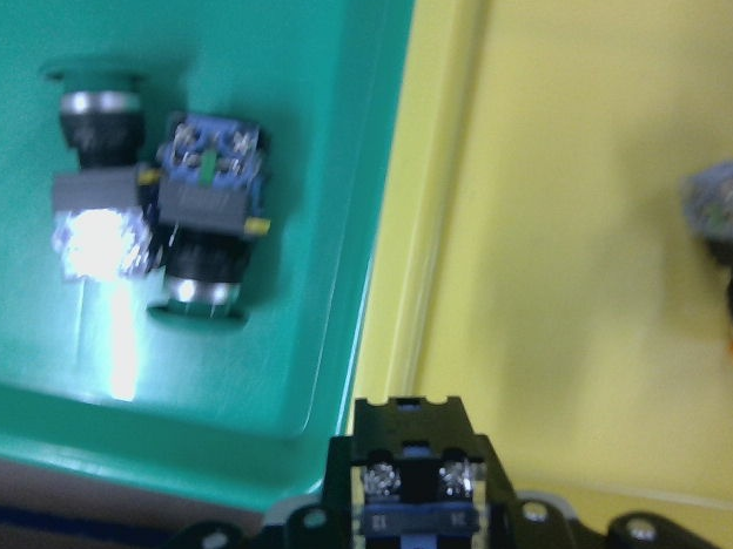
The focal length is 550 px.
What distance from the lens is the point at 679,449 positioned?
0.773ft

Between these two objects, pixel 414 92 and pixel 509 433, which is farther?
pixel 509 433

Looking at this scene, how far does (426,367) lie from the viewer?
0.233 meters

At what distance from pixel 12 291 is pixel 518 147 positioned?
0.728 ft

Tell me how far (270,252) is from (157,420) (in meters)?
0.090

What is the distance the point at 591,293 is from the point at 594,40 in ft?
0.328

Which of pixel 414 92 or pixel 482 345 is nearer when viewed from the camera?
pixel 414 92

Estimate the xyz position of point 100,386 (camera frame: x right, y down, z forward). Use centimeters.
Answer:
(-11.7, 4.9, 24.1)

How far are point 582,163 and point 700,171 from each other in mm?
47

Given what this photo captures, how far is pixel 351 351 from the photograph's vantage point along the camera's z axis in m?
0.216

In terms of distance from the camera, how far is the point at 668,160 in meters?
0.216

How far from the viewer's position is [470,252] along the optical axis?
22.5 centimetres

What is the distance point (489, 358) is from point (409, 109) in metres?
0.109

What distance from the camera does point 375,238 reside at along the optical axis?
0.205 m

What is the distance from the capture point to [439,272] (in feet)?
0.742

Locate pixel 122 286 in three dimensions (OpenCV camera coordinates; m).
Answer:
(-0.104, 0.005, 0.234)

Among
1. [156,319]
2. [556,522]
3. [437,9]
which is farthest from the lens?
[156,319]

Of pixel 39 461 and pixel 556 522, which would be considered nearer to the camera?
pixel 556 522

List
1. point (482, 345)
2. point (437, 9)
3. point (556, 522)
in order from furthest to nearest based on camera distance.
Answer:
point (482, 345), point (437, 9), point (556, 522)

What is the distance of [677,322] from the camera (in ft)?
0.745

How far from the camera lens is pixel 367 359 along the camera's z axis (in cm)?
20.9

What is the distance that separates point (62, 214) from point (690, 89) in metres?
0.241

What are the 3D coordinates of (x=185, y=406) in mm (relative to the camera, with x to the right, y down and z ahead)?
(-80, 58, 241)
